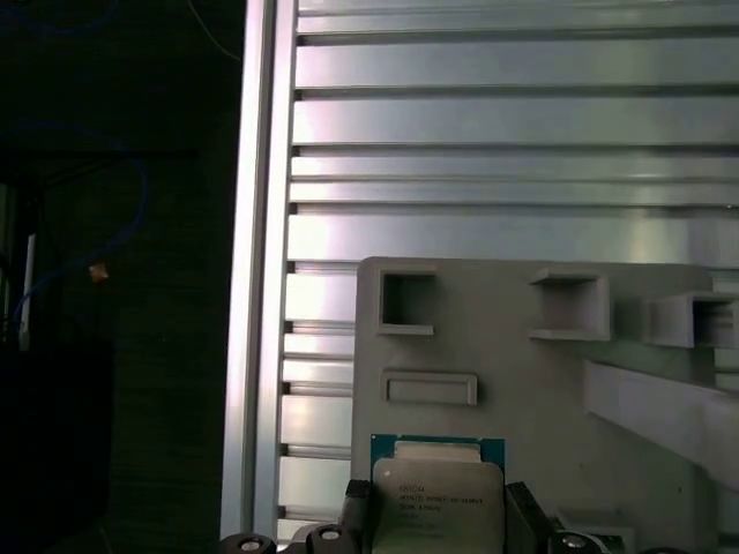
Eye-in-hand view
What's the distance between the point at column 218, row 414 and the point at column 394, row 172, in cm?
Around 99.2 cm.
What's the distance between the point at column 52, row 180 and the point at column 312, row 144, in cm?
Around 113.9 cm.
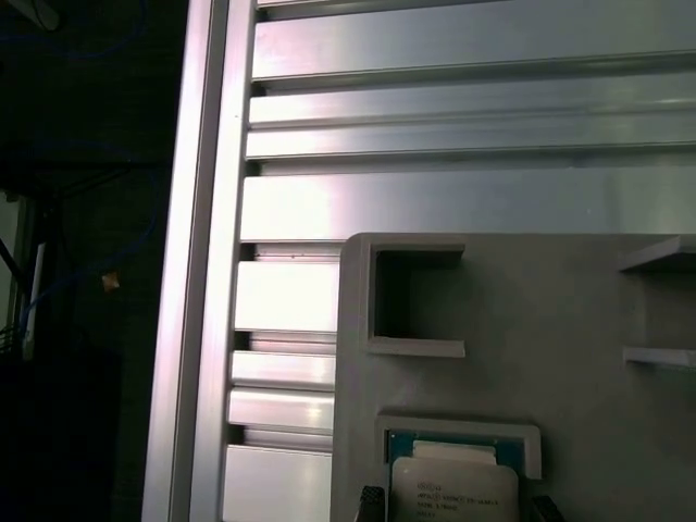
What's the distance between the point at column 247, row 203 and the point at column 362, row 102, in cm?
Around 6.6 cm.
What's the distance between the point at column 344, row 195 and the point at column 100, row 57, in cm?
Around 126.8 cm.
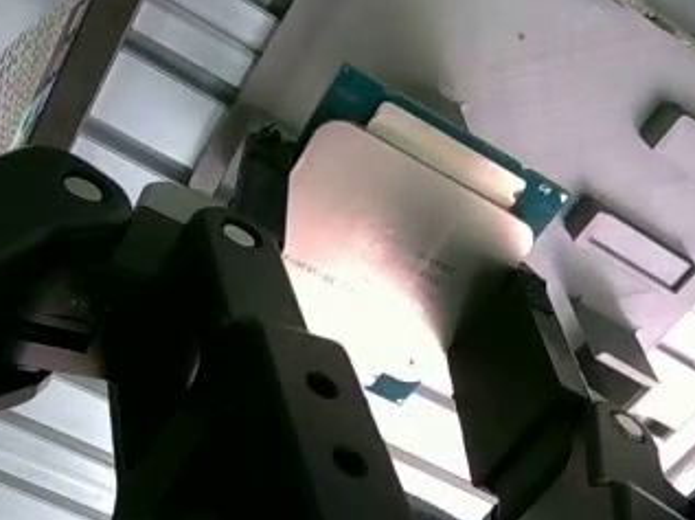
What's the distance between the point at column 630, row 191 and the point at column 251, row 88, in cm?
Around 15.7 cm.
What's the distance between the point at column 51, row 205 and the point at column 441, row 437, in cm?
Around 34.7 cm.
